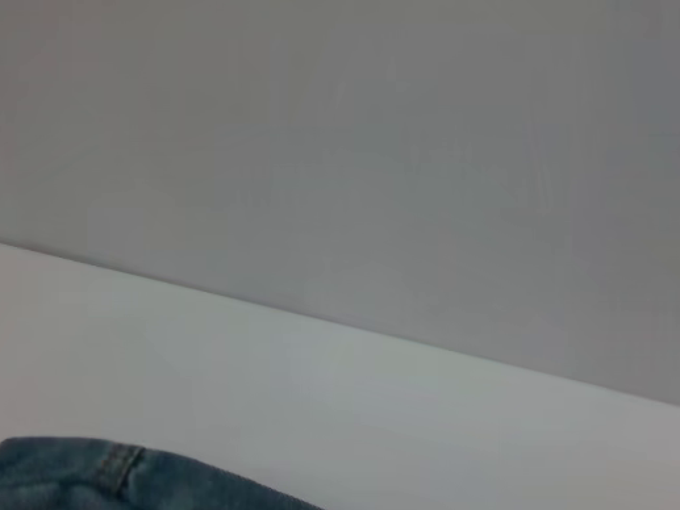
Is the camera more than 1.1 metres away from pixel column 105, row 192? (Y/N) N
Estimate depth: pixel column 33, row 454. Tell me briefly. Close to 0.370 metres.
How far is pixel column 608, row 126 from me, looking through this camera? Tell me briefly. Looks like 0.338 metres.
Pixel column 480, row 59 is how far from the camera? Tell me briefly. 0.353 metres or so.
How far does pixel column 509, row 333 lie from the point of view of this shot? Tell me briefly. Roughly 0.416 metres from the viewpoint.
What's the length of the vector from pixel column 608, row 126 to pixel column 443, row 49? Tell me briefly. Looks like 0.080 metres.
From this vantage point, how far off is pixel column 412, row 121? Tell me briefly. 0.386 metres from the camera.
